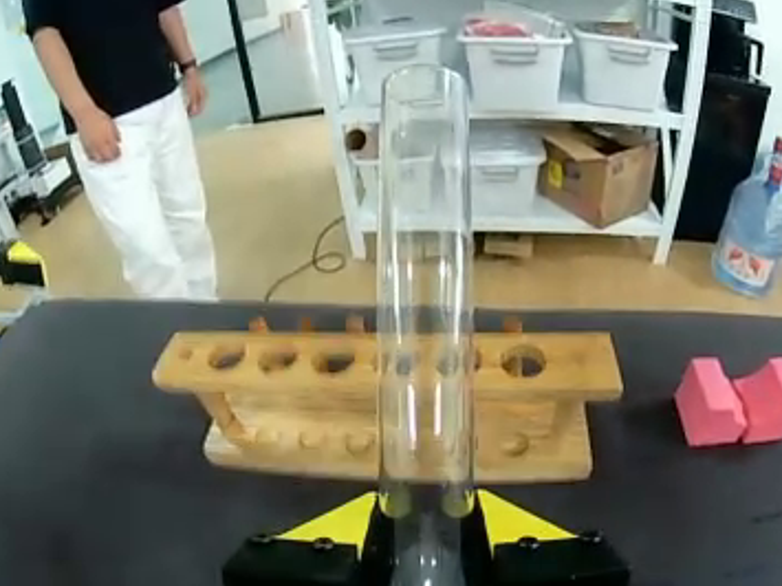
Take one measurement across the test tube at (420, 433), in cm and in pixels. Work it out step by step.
Physical size ≈ 1.9 cm
Opposite edges: (379, 434), (471, 433)
Size in the image = √((471 - 379)² + (434 - 433)²) = 92 px
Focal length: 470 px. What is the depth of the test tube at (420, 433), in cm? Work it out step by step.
Depth = focal length · physical size / size in the image = 470 · 1.9 / 92 = 9.7 cm
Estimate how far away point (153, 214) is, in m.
1.039
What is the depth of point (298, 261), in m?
1.771
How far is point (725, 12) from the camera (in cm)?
117.9
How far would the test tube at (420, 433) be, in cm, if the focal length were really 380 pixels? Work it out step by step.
Depth = focal length · physical size / size in the image = 380 · 1.9 / 92 = 7.8 cm
